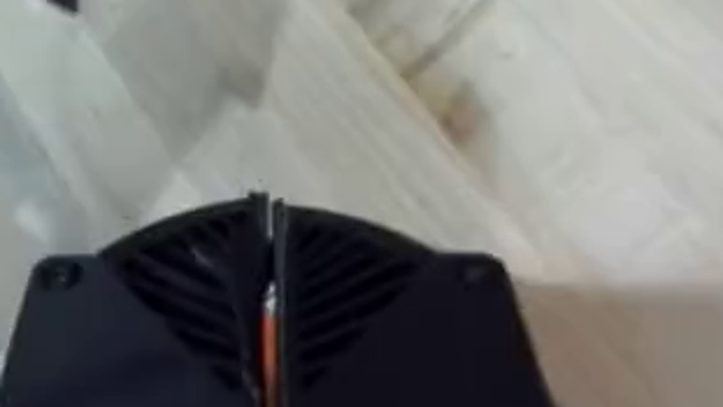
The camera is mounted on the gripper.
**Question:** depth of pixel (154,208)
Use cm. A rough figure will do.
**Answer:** I'd estimate 34 cm.

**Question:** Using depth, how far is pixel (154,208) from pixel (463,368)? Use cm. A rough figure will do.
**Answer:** ~22 cm

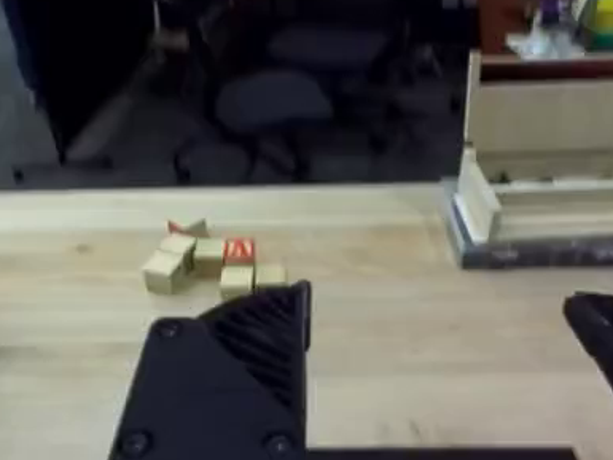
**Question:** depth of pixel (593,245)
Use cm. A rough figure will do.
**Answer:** I'd estimate 59 cm.

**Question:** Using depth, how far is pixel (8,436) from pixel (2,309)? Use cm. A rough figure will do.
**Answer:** ~16 cm

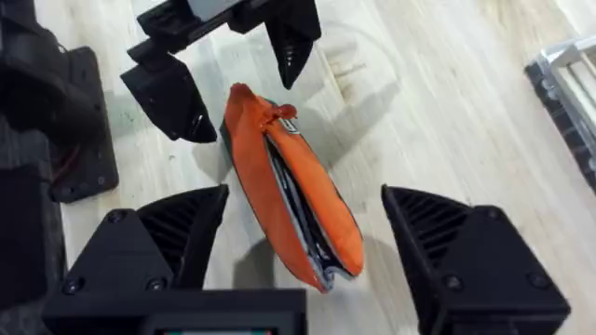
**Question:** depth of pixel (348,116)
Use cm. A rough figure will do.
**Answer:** I'd estimate 42 cm.

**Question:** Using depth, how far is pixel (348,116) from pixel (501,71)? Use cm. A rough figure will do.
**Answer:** ~20 cm

